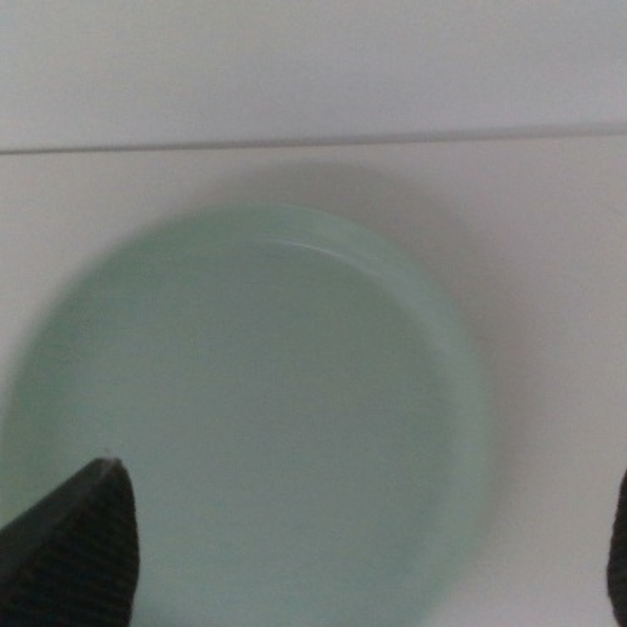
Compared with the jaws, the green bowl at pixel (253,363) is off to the left.
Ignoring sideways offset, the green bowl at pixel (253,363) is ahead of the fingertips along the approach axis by 180 millimetres.
